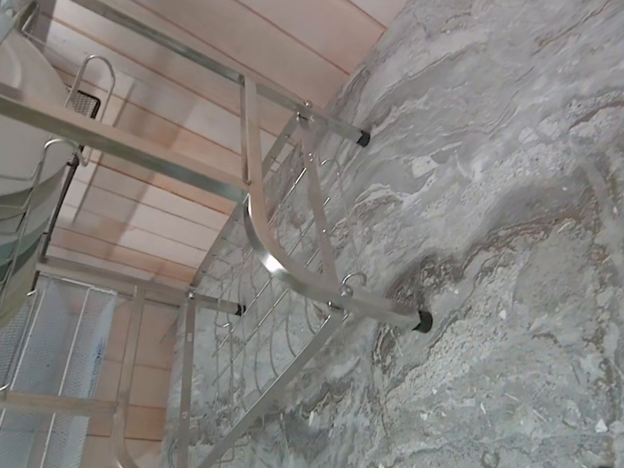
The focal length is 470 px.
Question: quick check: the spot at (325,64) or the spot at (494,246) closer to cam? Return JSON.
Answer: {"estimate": "spot at (494,246)"}

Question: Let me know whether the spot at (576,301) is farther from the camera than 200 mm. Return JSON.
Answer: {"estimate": true}

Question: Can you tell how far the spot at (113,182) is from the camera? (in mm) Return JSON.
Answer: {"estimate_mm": 807}

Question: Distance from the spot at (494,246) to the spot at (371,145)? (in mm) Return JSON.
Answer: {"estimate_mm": 222}

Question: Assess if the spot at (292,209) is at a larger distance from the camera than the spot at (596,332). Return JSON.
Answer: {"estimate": true}

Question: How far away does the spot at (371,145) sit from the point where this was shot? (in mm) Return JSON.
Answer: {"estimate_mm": 514}

